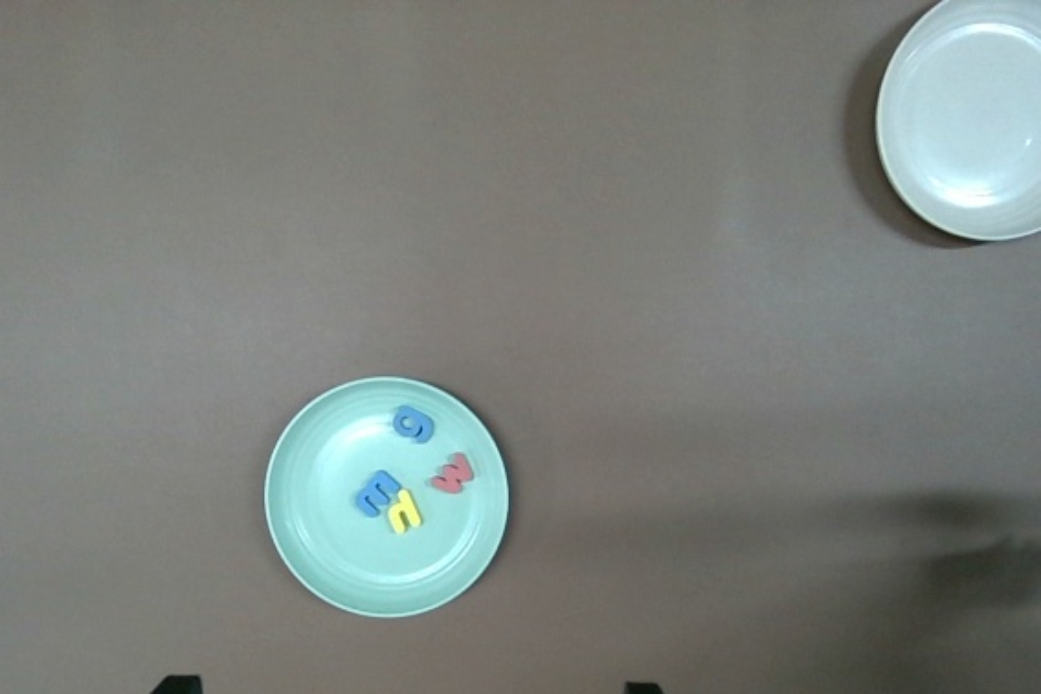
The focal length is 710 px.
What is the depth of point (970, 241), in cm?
59.5
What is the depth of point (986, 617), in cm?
62.6
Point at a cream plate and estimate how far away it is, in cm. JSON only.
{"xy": [964, 116], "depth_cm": 57.7}
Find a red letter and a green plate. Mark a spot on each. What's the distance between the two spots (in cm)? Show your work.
Red letter: at (454, 474), depth ~ 60.0 cm
Green plate: at (324, 537), depth ~ 60.4 cm
Offset in the image plane ~ 12.3 cm
Depth offset = 60.4 - 60.0 = 0.4 cm
Total distance = sqrt(offset in the image plane**2 + depth offset**2) = sqrt(12.3**2 + 0.4**2) = 12.3 cm
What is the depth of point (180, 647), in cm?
61.9
